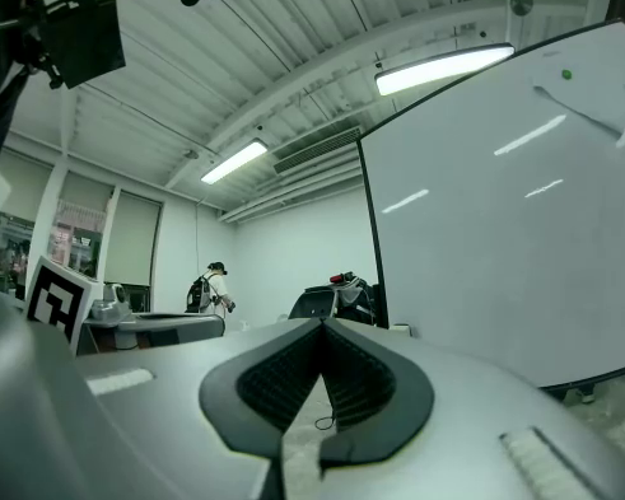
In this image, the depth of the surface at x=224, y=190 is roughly 10.4 feet.
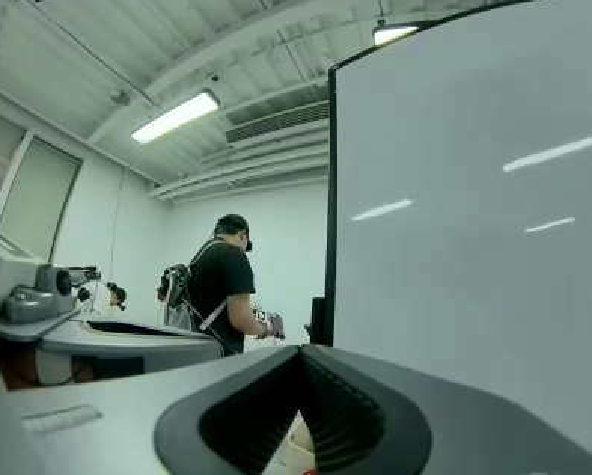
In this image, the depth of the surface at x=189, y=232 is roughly 11.2 feet.
